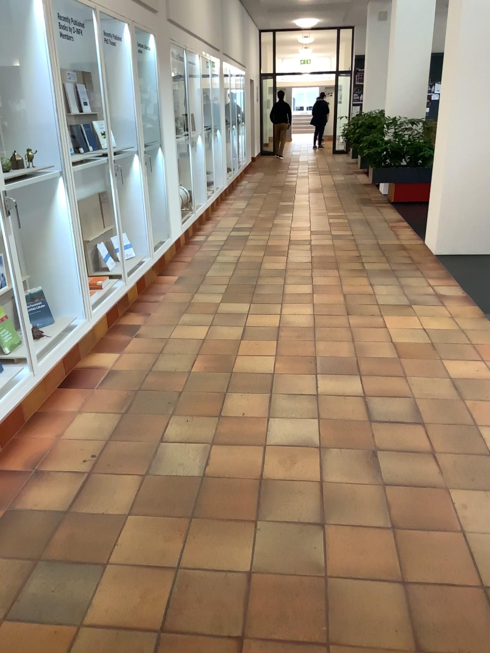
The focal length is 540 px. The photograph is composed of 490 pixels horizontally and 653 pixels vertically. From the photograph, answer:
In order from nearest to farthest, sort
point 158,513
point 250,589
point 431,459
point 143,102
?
1. point 250,589
2. point 158,513
3. point 431,459
4. point 143,102

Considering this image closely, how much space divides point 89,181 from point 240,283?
60.3 inches

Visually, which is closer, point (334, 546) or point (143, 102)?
point (334, 546)

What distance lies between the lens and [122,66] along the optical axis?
4488 millimetres

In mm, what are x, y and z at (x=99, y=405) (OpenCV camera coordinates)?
(-773, 462, 2914)

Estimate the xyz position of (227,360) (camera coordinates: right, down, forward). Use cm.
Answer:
(-11, 25, 342)

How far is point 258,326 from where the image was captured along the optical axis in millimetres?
3916

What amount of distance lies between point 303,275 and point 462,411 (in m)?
2.43

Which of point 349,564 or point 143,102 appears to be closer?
point 349,564

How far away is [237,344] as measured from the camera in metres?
3.64

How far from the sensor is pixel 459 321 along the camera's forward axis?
3924 millimetres

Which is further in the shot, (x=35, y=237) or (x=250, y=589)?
(x=35, y=237)

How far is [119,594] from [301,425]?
1.20 metres

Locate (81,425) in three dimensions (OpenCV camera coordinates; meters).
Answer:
(-0.81, 0.54, 2.73)

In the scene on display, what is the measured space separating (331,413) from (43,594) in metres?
1.56

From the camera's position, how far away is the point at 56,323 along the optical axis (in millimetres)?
3428

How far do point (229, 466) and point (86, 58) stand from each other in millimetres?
3573

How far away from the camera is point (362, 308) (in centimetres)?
418

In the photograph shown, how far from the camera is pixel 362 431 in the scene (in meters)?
2.63

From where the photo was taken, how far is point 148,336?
378 centimetres

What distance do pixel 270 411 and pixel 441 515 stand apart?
3.33ft

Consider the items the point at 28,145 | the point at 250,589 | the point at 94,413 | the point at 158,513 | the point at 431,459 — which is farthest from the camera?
the point at 28,145

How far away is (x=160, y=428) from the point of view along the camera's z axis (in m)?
2.70
